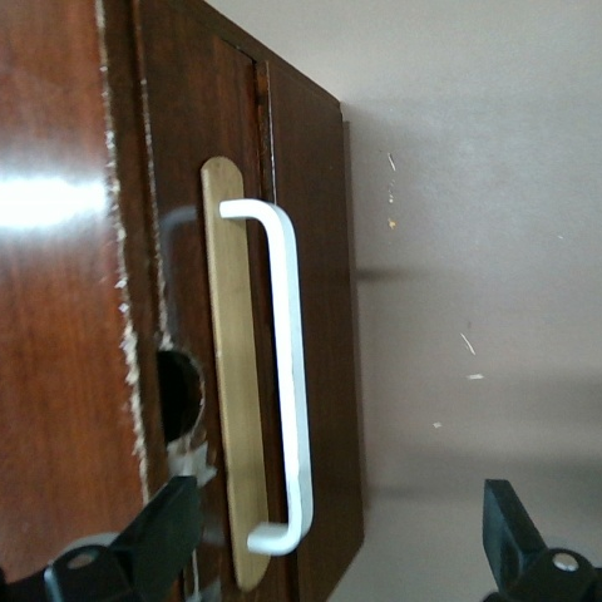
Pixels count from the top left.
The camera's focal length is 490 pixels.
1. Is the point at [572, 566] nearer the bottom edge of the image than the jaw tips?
yes
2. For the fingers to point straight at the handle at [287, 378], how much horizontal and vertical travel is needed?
left 3 centimetres, up 3 centimetres
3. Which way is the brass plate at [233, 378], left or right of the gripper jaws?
left
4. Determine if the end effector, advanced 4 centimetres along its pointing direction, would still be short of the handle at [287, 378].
yes
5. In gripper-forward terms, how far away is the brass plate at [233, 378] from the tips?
6 centimetres
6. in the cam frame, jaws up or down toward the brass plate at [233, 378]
up
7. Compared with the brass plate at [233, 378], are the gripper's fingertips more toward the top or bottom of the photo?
bottom
